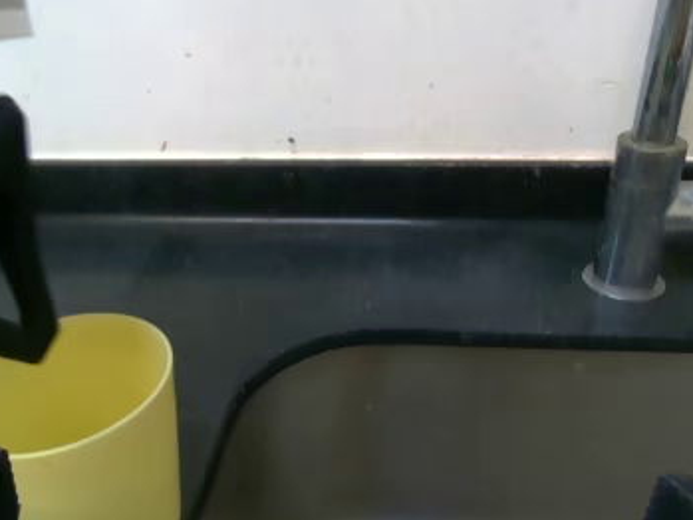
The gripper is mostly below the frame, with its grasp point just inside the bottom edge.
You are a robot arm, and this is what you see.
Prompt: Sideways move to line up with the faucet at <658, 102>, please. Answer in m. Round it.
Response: Around 0.17 m to the right.

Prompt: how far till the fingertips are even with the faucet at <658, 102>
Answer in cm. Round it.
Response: Roughly 28 cm.

